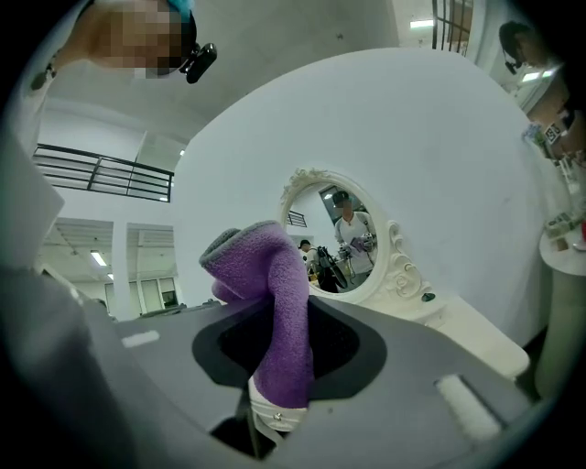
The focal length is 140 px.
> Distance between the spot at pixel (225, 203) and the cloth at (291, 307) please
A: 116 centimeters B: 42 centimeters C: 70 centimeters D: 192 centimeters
A: 116 centimeters
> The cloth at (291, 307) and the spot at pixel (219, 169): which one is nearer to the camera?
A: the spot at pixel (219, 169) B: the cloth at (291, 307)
B: the cloth at (291, 307)
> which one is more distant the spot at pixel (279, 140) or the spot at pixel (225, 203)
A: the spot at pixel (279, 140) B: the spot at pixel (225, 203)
B: the spot at pixel (225, 203)
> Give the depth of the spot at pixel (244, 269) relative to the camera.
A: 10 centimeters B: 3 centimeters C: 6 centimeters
A: 10 centimeters
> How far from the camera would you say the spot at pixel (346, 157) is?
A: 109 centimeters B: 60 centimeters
B: 60 centimeters
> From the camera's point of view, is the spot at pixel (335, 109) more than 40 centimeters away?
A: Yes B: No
A: Yes
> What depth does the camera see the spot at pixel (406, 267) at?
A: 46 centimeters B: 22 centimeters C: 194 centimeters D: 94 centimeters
A: 46 centimeters
